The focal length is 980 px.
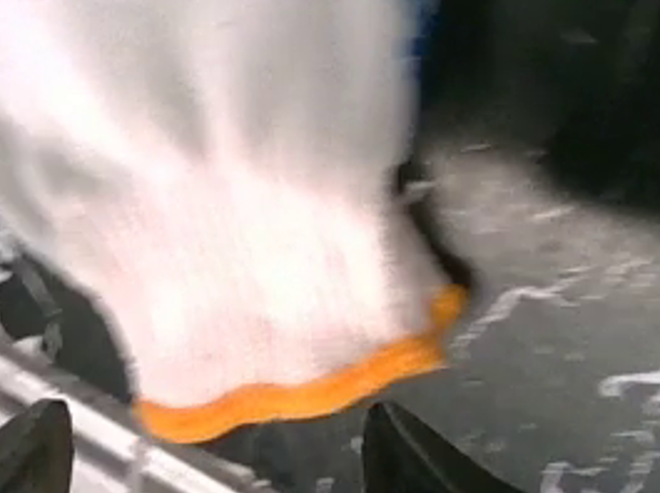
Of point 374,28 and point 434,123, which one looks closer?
point 374,28

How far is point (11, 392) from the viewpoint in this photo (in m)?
0.267

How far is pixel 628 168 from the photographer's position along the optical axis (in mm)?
180

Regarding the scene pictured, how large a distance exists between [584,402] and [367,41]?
8.6cm

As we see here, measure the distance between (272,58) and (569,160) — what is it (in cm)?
5.7

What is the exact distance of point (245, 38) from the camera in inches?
7.01

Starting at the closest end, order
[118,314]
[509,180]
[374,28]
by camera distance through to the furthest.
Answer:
1. [374,28]
2. [509,180]
3. [118,314]

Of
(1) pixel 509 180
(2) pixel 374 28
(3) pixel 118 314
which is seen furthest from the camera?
(3) pixel 118 314

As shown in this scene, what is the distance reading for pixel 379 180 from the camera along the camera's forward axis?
18.0cm

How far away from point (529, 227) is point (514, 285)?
13 mm

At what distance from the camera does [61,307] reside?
247 millimetres

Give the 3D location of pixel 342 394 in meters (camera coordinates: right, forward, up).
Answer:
(0.002, 0.194, -0.030)

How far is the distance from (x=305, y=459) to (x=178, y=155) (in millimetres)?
85

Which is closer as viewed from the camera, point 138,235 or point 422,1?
point 422,1

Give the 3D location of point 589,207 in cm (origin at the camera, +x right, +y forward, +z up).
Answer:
(4.7, 18.5, 0.7)

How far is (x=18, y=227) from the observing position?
0.214 m

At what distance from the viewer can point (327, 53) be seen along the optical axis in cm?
17.2

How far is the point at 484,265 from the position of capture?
19.7 centimetres

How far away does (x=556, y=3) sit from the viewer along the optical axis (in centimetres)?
17.4

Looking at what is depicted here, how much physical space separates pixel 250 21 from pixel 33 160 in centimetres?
6.5

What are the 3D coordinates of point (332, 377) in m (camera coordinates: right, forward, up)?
(0.000, 0.197, -0.026)

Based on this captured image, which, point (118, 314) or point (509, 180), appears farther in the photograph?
point (118, 314)

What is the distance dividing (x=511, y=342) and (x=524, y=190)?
33 millimetres
